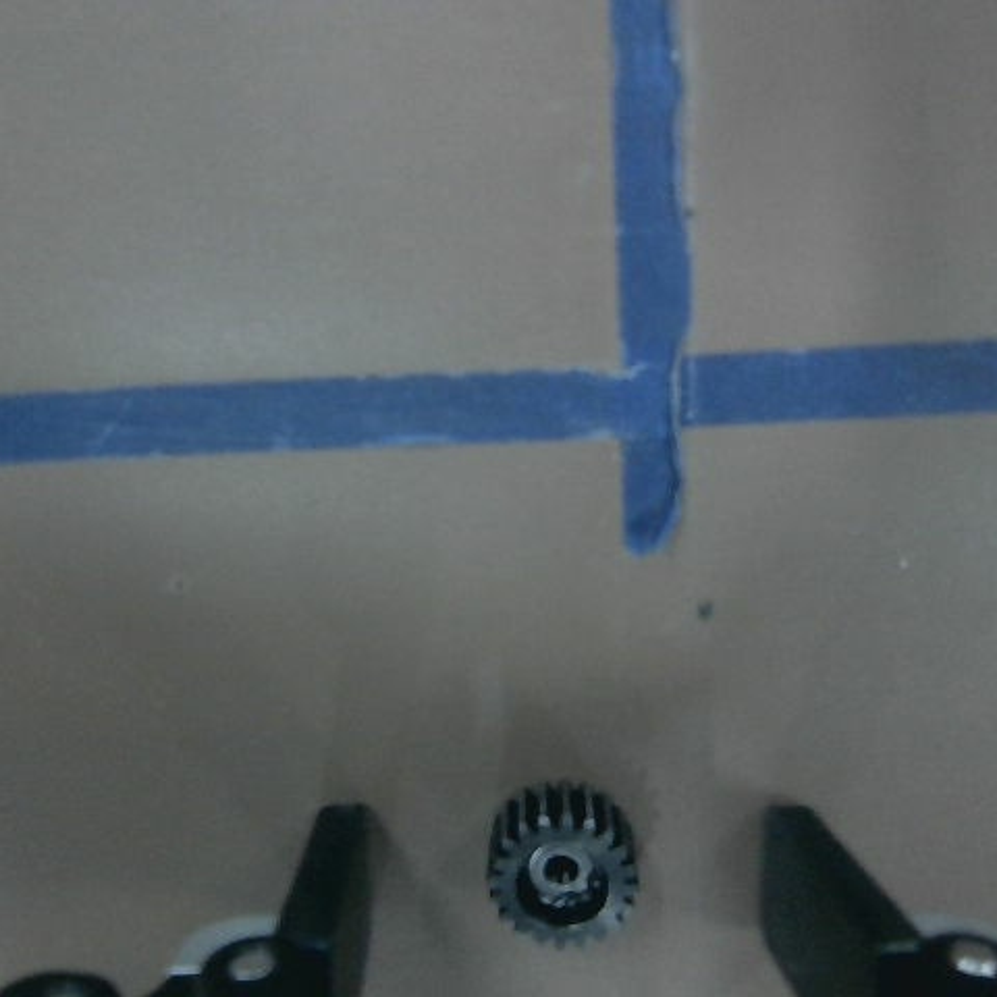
Input: What gripper opening do I need for the bearing gear (mm)? Leave out the unit.
Output: 23
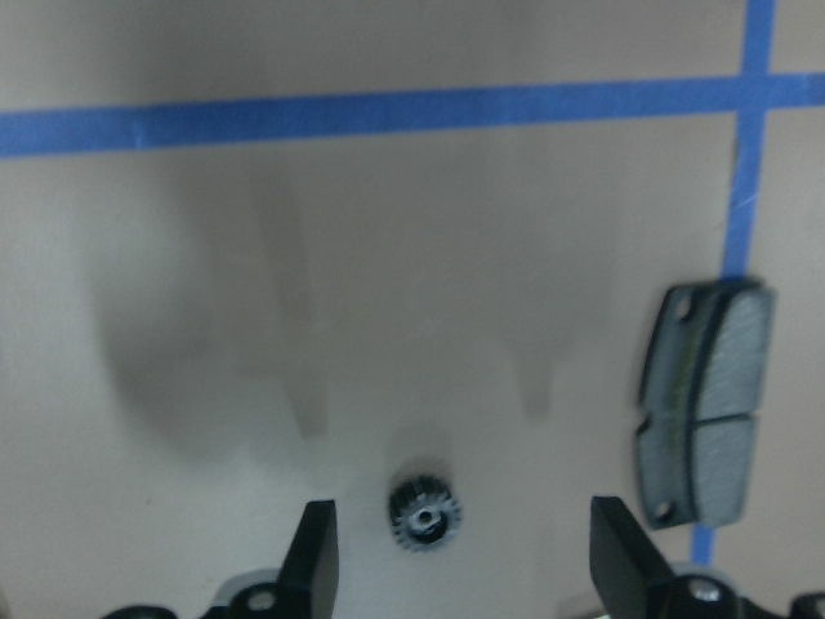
Input: What gripper opening do I need for the small black bearing gear (mm)? Leave out the unit.
Output: 23
